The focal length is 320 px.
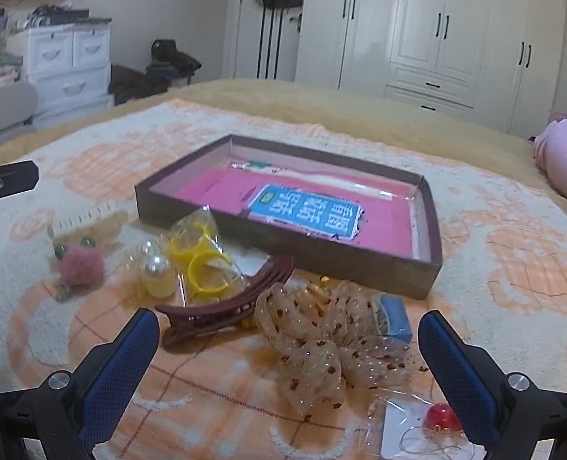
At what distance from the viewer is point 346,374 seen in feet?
0.54

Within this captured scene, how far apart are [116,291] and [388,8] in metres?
2.81

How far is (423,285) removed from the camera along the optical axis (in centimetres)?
25.0

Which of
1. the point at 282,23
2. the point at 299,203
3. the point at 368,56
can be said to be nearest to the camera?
the point at 299,203

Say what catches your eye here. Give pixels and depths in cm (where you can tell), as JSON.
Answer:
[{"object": "dotted mesh bow", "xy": [318, 345]}, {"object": "pink pompom clip", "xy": [80, 264], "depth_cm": 20.5}]

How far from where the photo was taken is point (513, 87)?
200.0 cm

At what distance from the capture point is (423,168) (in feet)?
1.79

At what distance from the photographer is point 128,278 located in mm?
236

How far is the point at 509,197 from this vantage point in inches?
20.15

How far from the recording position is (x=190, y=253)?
24.2cm

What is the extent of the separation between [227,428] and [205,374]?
1.46 inches

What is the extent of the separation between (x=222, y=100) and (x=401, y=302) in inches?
34.93

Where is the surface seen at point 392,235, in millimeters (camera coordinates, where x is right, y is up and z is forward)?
(122, -6, 345)

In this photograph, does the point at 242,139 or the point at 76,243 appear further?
the point at 242,139

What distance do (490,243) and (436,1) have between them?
263.8 centimetres

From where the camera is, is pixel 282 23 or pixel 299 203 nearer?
pixel 299 203

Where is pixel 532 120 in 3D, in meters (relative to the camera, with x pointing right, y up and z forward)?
(2.180, 0.955, 2.049)

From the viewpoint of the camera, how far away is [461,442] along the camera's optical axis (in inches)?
5.17
